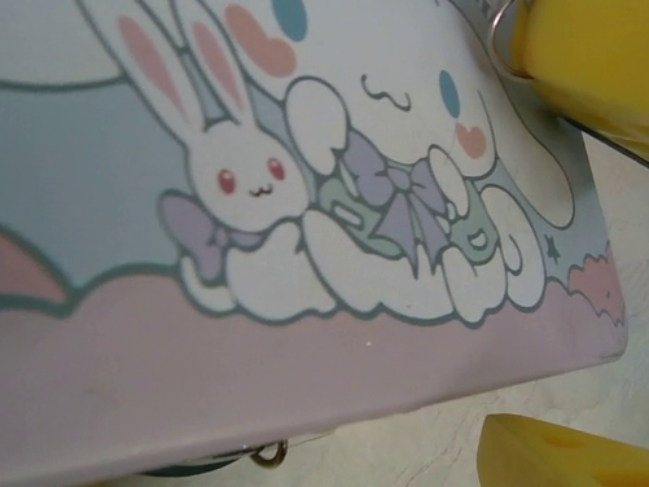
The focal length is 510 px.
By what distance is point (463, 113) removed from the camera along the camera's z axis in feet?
0.29

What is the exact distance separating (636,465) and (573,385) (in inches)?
8.97

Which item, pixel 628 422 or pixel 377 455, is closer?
pixel 377 455

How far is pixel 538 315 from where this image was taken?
0.311ft

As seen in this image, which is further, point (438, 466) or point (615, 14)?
point (438, 466)

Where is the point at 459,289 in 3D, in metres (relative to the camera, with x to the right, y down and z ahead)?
(0.021, 0.007, 0.081)

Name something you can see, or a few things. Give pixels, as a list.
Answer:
- padlock (205,465)
- silvery ring (512,1)

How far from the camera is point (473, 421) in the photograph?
0.657ft

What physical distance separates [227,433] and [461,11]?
0.281ft

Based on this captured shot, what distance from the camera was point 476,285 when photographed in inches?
3.30

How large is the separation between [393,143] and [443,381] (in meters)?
0.04

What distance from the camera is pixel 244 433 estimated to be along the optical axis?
0.05 metres

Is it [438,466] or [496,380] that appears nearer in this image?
[496,380]

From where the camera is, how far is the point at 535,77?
0.09m

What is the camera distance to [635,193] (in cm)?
49.4

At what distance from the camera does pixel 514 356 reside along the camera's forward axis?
0.09 meters

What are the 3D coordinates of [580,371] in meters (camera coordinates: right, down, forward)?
(0.142, 0.071, 0.291)
